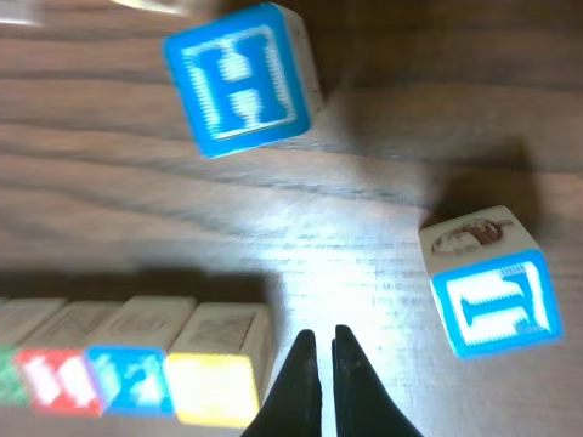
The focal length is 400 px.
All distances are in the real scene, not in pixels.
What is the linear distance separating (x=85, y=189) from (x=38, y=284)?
0.185 ft

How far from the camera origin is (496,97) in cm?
11.3

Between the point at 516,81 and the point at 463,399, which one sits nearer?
the point at 516,81

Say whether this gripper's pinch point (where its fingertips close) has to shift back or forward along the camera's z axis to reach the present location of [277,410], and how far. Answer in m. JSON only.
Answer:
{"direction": "back", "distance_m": 0.034}

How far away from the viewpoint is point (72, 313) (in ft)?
0.556

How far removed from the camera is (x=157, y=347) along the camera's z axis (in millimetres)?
138

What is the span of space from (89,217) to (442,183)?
132mm

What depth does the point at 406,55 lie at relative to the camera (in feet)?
0.372

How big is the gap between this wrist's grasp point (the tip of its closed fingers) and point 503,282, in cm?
5.5

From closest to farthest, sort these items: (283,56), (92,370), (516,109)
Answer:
(283,56)
(516,109)
(92,370)

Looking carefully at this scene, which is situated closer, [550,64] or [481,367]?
[550,64]

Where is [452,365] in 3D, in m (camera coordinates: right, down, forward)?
(0.064, 0.059, 0.153)

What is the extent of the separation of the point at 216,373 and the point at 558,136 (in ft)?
0.435

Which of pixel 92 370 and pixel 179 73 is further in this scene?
pixel 92 370

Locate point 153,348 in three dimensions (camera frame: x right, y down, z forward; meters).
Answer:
(-0.047, 0.045, 0.138)

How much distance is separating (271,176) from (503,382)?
12.3 centimetres

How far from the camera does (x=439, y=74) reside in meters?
0.113

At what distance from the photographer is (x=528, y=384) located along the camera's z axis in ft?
0.492

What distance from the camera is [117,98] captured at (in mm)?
136

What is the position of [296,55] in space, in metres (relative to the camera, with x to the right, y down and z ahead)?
(0.001, -0.038, 0.092)

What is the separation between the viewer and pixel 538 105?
0.111 m

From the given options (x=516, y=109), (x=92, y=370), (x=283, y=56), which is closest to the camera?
(x=283, y=56)

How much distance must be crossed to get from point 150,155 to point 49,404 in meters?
0.106

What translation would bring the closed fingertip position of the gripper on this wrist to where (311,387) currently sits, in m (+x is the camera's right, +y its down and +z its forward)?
(-0.002, -0.005, -0.028)

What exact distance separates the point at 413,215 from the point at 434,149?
23 millimetres

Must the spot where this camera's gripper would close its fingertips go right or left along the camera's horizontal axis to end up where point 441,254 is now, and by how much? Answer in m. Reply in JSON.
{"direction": "right", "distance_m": 0.039}

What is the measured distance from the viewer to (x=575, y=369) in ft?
0.472
